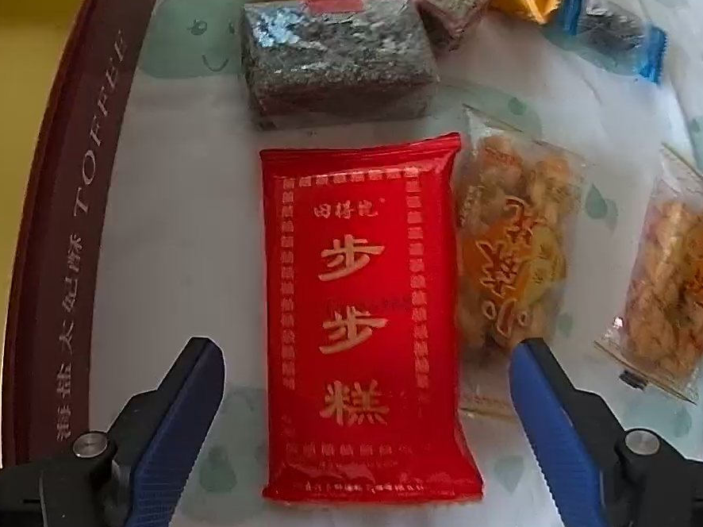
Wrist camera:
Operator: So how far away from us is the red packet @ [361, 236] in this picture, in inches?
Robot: 5.2 inches.
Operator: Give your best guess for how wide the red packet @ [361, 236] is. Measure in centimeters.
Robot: 5.0 centimeters.
